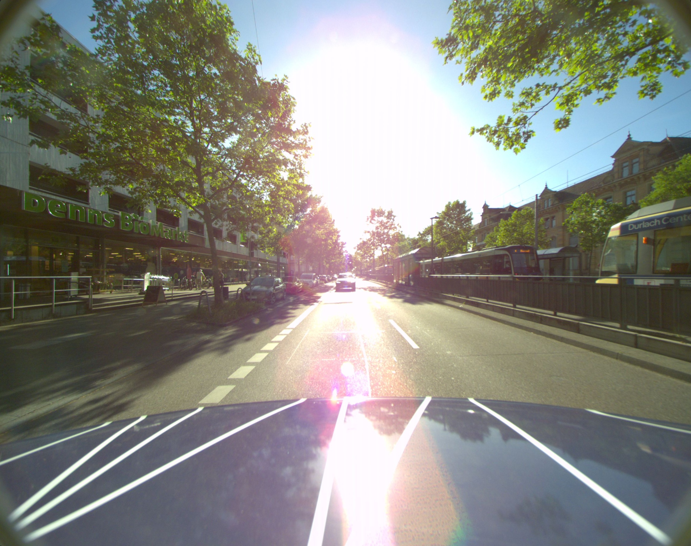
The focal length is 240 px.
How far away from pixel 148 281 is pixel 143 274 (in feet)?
12.6

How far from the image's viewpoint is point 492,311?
8028mm

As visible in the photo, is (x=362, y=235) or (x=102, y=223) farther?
(x=362, y=235)

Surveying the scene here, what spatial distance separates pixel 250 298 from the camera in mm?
12217

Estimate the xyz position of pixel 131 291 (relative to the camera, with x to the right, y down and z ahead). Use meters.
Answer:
(-12.20, 0.90, 13.71)

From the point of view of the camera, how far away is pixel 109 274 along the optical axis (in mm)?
14028

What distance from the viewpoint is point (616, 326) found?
4444mm

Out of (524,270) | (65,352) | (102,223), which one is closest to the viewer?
(65,352)

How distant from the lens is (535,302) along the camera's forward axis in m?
6.42

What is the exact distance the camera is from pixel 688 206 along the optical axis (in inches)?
249

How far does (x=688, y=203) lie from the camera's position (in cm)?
633

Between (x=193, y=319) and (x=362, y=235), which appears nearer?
(x=193, y=319)

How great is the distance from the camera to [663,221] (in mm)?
6639

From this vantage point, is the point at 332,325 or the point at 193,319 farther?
the point at 193,319

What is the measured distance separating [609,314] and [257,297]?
12018 millimetres

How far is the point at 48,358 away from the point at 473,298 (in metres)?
12.0

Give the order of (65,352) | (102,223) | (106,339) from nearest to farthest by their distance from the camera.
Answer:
(65,352) → (106,339) → (102,223)

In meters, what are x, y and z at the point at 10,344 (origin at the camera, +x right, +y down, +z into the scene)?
(-7.97, 1.62, 5.75)

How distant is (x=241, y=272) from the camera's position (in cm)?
3153

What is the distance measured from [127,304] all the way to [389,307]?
12.4m

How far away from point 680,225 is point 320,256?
124ft

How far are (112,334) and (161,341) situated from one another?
6.53 ft

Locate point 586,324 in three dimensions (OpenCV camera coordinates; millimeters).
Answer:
(4959, 1004, 5029)
